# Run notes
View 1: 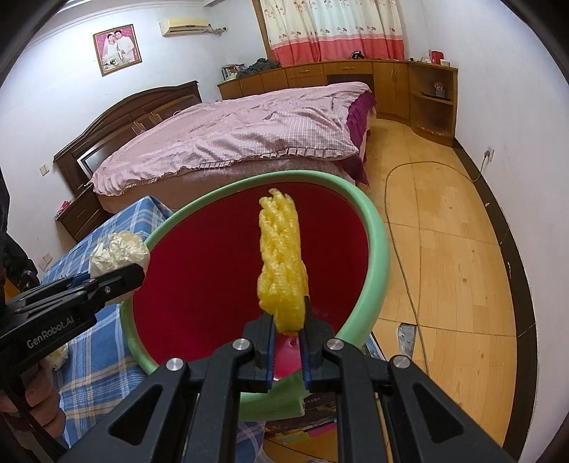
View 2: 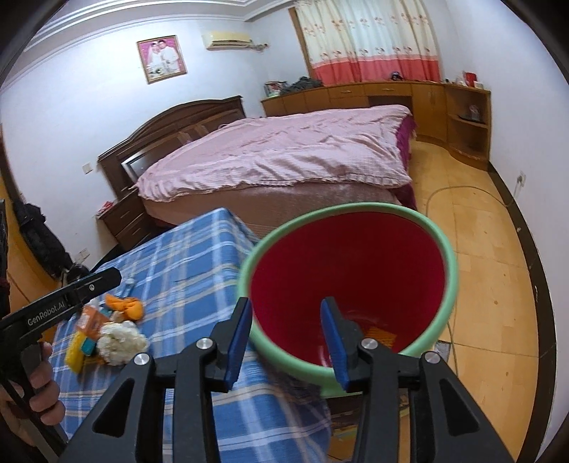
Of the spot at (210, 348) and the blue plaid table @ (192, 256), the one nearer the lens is the spot at (210, 348).
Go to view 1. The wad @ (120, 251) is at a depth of 0.134 m.
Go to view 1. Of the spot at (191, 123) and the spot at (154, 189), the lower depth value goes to the spot at (154, 189).
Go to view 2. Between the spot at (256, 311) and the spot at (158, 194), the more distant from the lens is the spot at (158, 194).
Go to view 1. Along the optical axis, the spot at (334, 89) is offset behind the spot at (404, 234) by 0.314 m.
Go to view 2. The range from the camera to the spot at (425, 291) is 0.237 m.
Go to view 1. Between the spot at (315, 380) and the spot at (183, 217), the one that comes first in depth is the spot at (315, 380).
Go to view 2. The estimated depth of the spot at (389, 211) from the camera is 0.270 m.
